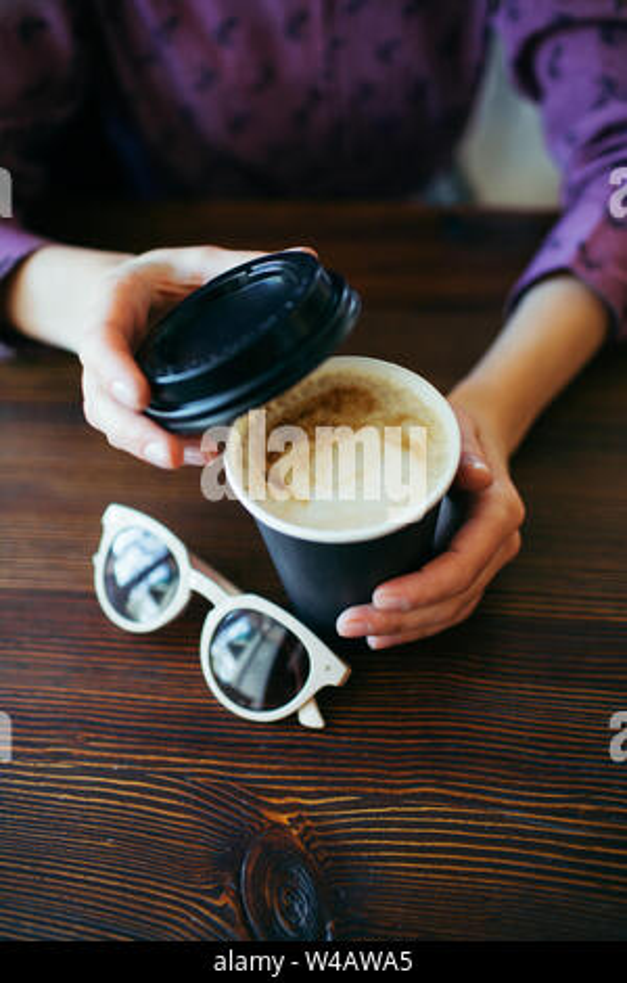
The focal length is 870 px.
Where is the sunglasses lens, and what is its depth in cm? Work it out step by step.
Location: (258, 659)
Endpoints: (220, 622), (293, 697)
Span in the image = sqrt((293 - 220)^2 + (697 - 622)^2) = 105 px
True span ≈ 4.4 cm
Depth = focal length * true span / span in the image = 870 * 4.4 / 105 = 36.5 cm
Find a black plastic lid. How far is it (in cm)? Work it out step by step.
Location: (245, 339)
Endpoints: (147, 410), (341, 279)
Span in the image = sqrt((341 - 147)^2 + (410 - 279)^2) = 234 px
True span ≈ 8.2 cm
Depth = focal length * true span / span in the image = 870 * 8.2 / 234 = 30.5 cm
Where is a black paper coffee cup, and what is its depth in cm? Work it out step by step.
Location: (354, 549)
Endpoints: (297, 613), (439, 394)
Span in the image = sqrt((439 - 297)^2 + (613 - 394)^2) = 261 px
True span ≈ 10.1 cm
Depth = focal length * true span / span in the image = 870 * 10.1 / 261 = 33.7 cm
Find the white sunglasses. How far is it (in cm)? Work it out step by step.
Location: (230, 630)
Endpoints: (101, 538), (322, 720)
Span in the image = sqrt((322 - 101)^2 + (720 - 538)^2) = 286 px
True span ≈ 12.3 cm
Depth = focal length * true span / span in the image = 870 * 12.3 / 286 = 37.4 cm
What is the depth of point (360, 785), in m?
0.348
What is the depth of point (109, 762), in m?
0.360
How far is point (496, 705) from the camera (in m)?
0.365
